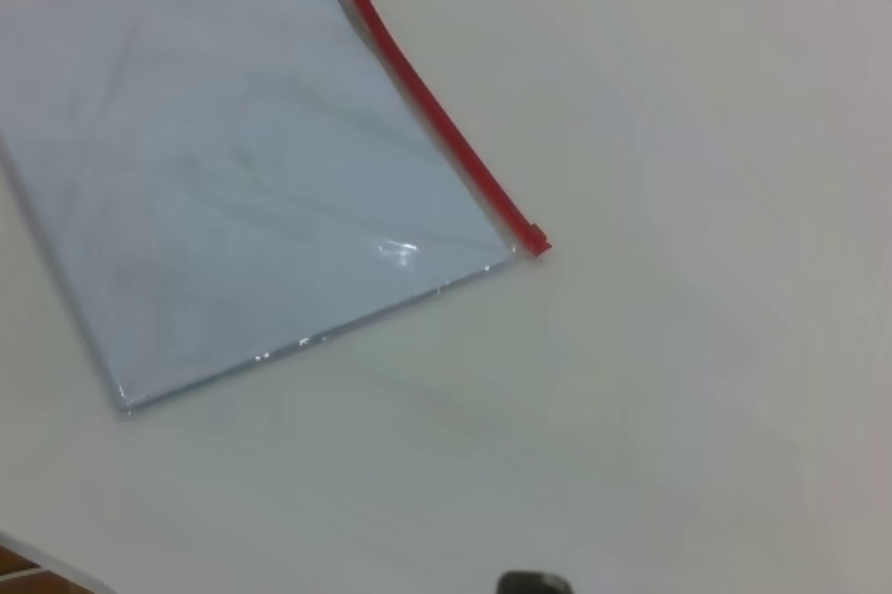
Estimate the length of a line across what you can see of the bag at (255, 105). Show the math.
True size ≈ 23.8 cm
Edges: (24, 214), (390, 42)
Apparent size = √((390 − 24)² + (214 − 42)²) = 404 px
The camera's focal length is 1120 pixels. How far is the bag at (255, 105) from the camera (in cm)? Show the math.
Distance from the camera = focal length × true size ÷ apparent size = 1120 × 23.8 ÷ 404 = 66.0 cm
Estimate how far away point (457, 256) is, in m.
0.59
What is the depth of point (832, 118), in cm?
66.1
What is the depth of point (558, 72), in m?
0.67
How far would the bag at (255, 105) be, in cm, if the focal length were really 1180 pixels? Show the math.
Distance from the camera = focal length × true size ÷ apparent size = 1180 × 23.8 ÷ 404 = 69.5 cm
